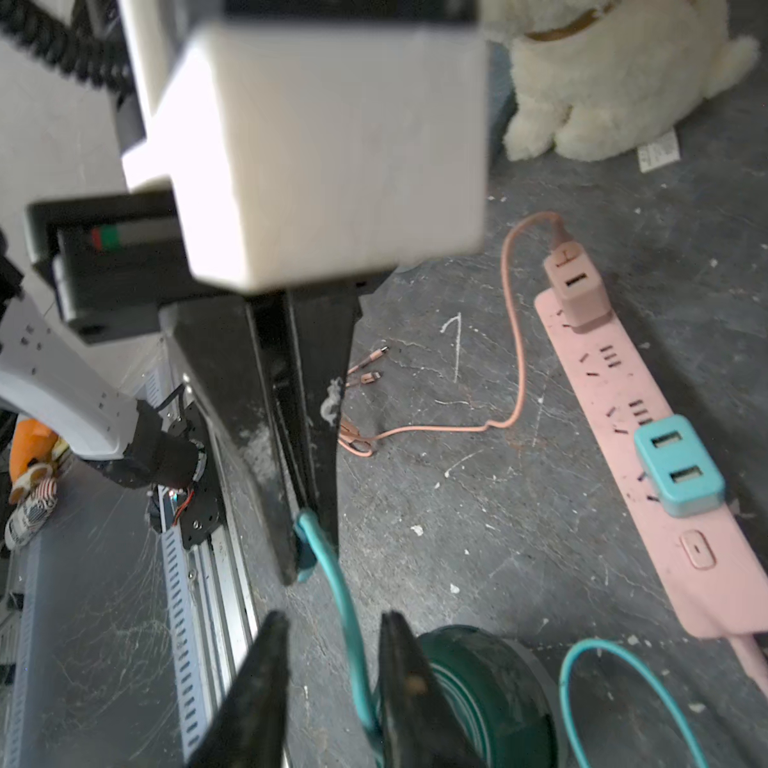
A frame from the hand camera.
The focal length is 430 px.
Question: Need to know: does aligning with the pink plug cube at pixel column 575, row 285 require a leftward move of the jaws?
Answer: Nope.

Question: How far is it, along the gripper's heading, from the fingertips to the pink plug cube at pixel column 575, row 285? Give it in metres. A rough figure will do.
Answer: 0.22 metres.

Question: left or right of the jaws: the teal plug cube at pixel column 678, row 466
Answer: Right.

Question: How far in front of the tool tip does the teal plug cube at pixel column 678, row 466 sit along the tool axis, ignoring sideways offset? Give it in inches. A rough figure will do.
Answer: 5 inches.

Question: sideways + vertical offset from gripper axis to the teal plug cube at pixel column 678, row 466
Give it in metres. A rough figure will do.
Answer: Right by 0.17 metres and down by 0.05 metres.

